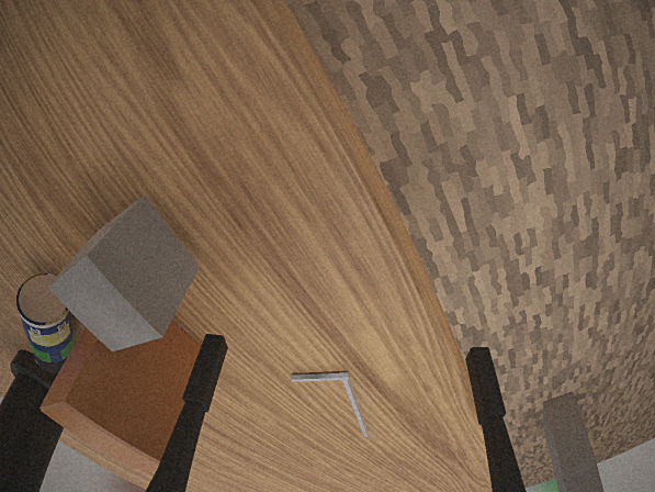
Question: Would lining up on the block at (127,278) mean heading right?
Answer: no

Question: Which is closer to the hand's fingertips, the battery or the hex key? Reply in plain English.
Answer: It's the hex key.

Question: how much further forward from the fingertips to the spot at (293,265)
Reply in plain English.
Answer: Still 1.0 in.

